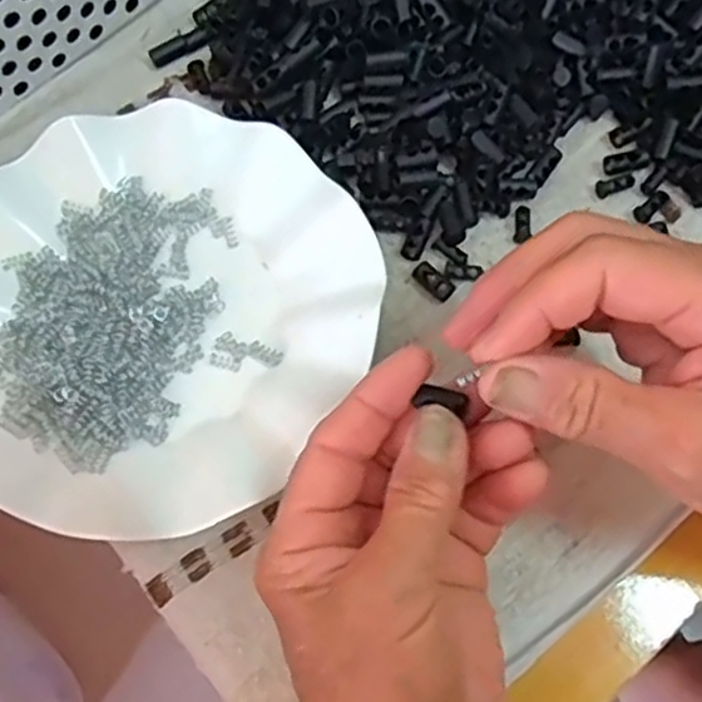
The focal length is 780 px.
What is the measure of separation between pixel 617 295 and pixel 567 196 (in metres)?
0.14

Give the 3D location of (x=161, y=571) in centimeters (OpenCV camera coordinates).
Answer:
(-7.3, 8.5, 29.8)

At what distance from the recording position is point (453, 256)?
340 mm

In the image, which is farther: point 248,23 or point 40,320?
point 248,23

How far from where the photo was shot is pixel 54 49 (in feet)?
1.19

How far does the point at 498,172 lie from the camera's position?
0.35m

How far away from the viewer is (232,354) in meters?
0.32

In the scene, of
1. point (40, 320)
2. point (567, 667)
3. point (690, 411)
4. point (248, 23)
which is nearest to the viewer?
point (690, 411)

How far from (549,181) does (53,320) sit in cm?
22.6

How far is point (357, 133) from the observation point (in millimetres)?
359

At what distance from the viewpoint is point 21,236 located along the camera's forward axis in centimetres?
33.8

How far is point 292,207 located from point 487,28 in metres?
0.13

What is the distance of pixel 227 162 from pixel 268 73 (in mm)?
44

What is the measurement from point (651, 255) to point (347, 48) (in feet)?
0.64

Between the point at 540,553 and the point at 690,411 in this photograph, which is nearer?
the point at 690,411

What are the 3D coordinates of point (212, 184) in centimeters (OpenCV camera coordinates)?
(-6.1, -7.3, 34.5)

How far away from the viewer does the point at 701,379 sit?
224 mm

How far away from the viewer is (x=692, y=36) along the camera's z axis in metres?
0.34

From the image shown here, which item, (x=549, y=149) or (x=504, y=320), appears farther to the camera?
(x=549, y=149)

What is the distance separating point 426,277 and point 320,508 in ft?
0.41

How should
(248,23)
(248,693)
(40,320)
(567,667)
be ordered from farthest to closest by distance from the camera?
(567,667)
(248,23)
(40,320)
(248,693)

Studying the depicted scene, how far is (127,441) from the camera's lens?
0.31 m

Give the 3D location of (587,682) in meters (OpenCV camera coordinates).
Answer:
(0.197, 0.276, 0.651)
